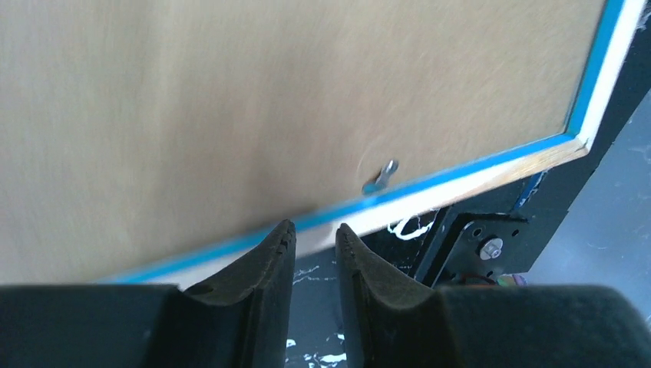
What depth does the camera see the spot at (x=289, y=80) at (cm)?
Approximately 13.9cm.
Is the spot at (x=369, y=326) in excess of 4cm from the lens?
Yes.
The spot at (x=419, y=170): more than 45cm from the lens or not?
No.
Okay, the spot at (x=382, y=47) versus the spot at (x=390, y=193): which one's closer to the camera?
The spot at (x=382, y=47).
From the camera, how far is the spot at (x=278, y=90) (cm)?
Approximately 14.0cm.
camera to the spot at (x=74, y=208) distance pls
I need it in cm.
Approximately 13.6cm.
